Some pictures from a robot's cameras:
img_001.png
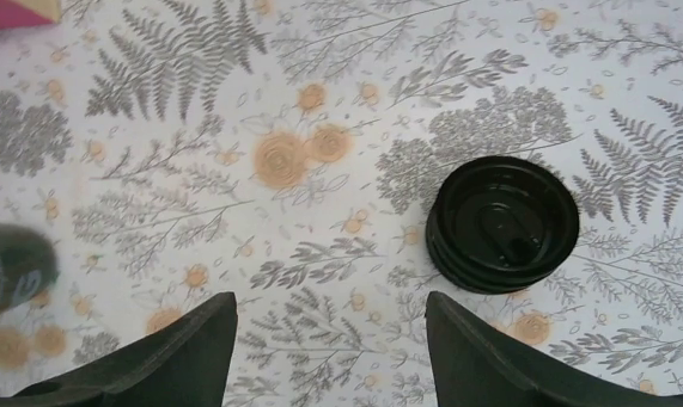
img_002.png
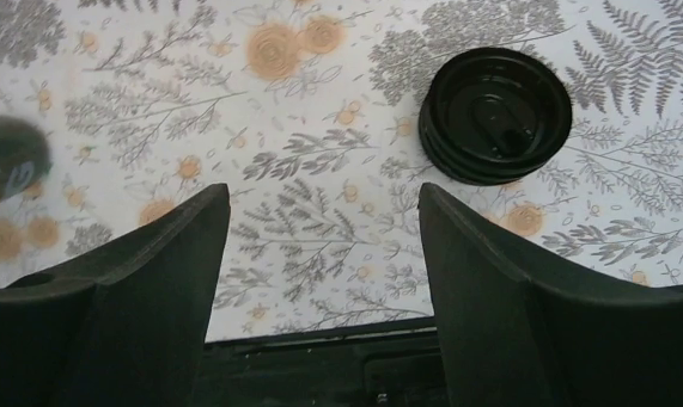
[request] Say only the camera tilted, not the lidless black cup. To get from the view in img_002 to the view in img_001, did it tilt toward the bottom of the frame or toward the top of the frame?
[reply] Toward the top of the frame
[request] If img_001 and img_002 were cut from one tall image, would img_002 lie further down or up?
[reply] Down
